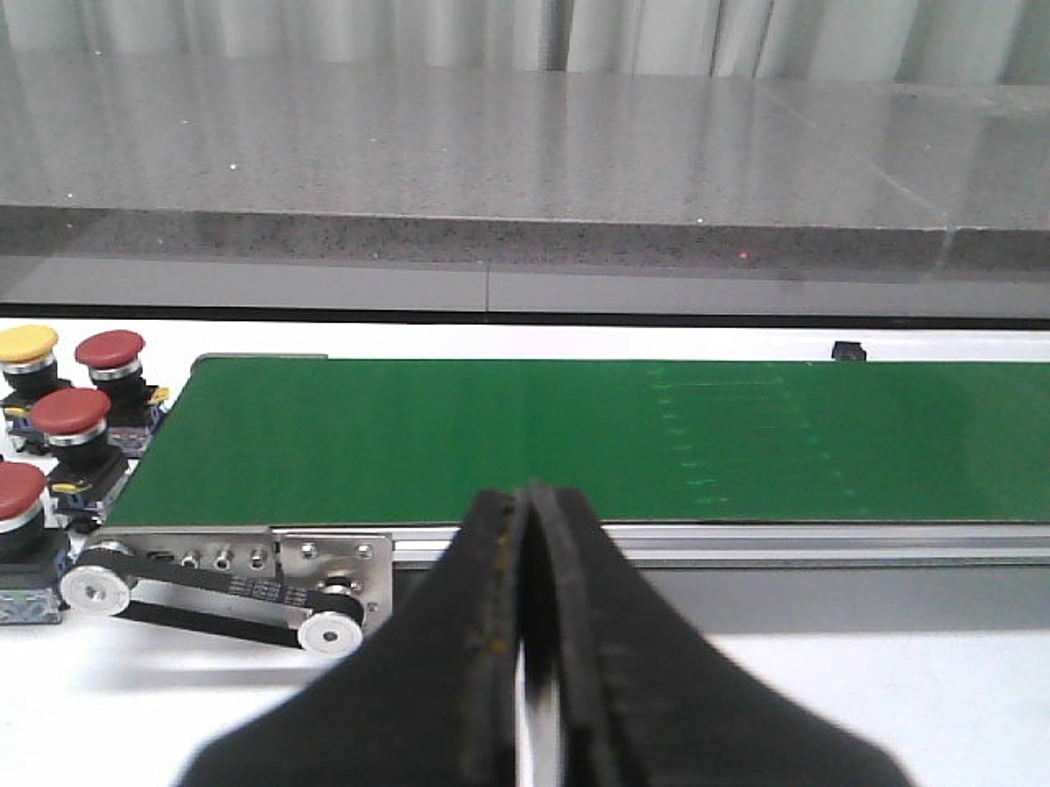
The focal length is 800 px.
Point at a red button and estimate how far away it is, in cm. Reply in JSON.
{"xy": [115, 348], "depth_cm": 47.8}
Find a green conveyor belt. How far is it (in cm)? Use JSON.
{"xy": [268, 441], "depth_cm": 41.3}
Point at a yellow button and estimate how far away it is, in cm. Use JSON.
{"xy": [27, 343], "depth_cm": 48.2}
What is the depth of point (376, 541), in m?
0.361
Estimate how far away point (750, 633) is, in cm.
40.7
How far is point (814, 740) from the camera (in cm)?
6.2
